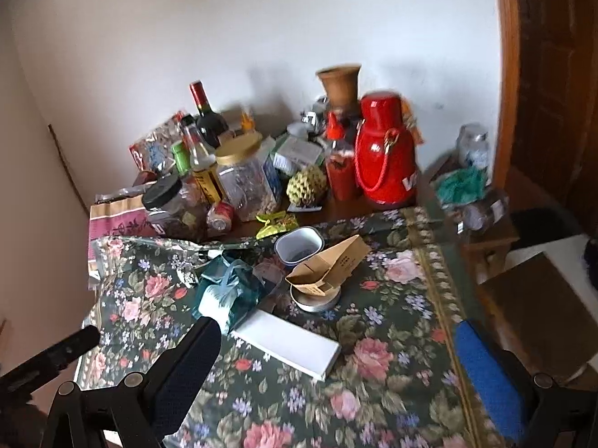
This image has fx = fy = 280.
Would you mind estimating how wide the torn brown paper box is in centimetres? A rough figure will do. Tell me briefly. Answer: 5cm wide.
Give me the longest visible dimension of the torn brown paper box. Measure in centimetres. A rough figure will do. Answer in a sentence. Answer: I make the torn brown paper box about 12cm.
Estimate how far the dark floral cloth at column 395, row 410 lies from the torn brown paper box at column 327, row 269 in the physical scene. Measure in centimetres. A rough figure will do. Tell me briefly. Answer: Roughly 20cm in a straight line.
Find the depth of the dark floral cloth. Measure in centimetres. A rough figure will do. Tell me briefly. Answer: 27cm or so.
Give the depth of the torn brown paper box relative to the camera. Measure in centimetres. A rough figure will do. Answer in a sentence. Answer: The camera is 38cm from the torn brown paper box.
